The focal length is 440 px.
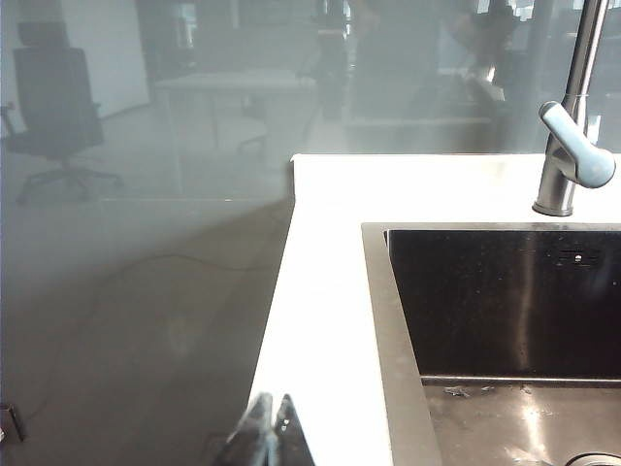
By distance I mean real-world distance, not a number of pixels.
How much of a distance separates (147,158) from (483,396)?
0.55 m

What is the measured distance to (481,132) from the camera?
0.61m

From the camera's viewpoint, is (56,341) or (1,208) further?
(56,341)

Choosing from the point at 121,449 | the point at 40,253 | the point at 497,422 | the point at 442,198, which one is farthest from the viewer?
the point at 121,449

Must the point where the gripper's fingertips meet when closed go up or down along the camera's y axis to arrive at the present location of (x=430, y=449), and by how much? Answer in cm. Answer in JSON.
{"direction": "down", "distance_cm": 7.1}

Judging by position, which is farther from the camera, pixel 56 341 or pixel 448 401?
pixel 56 341

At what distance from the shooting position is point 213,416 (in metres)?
0.80

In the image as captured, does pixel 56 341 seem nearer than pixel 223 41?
No

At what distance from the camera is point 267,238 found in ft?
2.19

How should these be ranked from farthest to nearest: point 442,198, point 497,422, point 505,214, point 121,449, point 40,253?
point 121,449 > point 40,253 > point 442,198 > point 505,214 > point 497,422

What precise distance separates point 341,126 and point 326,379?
1.345 feet

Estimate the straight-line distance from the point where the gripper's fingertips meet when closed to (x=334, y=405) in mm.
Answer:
174

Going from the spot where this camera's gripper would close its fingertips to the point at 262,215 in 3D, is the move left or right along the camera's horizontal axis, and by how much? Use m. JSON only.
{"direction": "left", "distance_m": 0.075}

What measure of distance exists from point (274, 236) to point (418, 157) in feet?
0.79

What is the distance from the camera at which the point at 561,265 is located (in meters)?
0.51

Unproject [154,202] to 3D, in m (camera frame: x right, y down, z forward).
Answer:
(-0.242, -0.047, 0.652)

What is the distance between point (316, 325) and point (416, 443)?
12.1cm

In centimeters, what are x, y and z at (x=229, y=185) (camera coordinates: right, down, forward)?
(-13.0, -7.1, 64.2)

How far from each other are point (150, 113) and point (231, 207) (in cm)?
16.8

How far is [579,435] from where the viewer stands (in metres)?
0.49

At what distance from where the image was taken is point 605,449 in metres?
0.47

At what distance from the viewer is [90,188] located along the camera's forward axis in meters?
0.65

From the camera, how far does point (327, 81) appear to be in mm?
587

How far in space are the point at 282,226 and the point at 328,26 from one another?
28.0cm

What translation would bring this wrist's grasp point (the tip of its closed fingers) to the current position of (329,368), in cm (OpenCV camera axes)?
(1.6, 4.9, 19.1)

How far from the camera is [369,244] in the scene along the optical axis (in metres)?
0.47

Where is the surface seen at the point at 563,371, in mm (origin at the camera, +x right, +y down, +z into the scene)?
(306, 172, 555)
